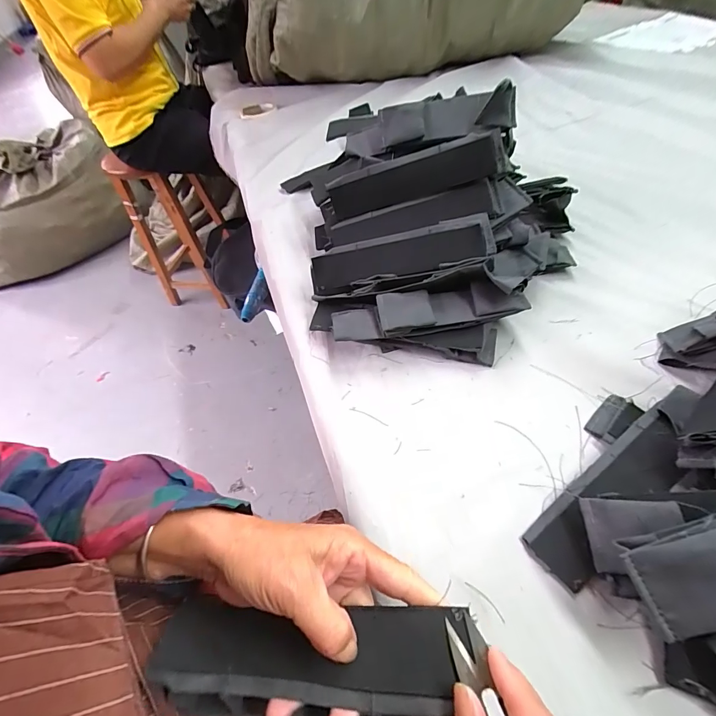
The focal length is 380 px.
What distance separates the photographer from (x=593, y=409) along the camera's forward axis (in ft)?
1.126

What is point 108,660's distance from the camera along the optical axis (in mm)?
160

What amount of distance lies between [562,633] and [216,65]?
1.769m

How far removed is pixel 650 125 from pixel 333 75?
722 millimetres

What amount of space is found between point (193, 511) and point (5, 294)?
2.485 m

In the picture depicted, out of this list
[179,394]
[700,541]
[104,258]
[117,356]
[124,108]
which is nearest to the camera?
[700,541]

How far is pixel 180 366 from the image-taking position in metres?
1.488

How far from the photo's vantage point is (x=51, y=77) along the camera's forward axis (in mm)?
1982

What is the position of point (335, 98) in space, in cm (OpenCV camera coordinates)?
(-5.5, -62.2, 91.8)

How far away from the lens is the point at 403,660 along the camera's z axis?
0.202 meters

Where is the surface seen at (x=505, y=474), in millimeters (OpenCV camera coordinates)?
(122, 96, 317)

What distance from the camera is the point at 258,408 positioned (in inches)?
53.20

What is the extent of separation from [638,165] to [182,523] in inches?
32.45

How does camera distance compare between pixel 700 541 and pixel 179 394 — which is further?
pixel 179 394

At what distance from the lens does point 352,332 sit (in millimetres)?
394

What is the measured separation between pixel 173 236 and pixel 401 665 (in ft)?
6.879

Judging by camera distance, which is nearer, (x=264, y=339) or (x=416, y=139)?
(x=416, y=139)

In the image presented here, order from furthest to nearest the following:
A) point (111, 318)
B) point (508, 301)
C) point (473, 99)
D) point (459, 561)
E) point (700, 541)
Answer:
point (111, 318) → point (473, 99) → point (508, 301) → point (459, 561) → point (700, 541)

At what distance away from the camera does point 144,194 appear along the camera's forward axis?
2234 mm

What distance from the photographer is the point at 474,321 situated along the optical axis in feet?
1.275

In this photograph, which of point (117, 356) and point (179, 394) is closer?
point (179, 394)

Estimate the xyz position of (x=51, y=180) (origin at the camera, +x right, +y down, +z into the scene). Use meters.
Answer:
(-1.511, -0.878, 1.887)

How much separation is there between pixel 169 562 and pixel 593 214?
0.632m
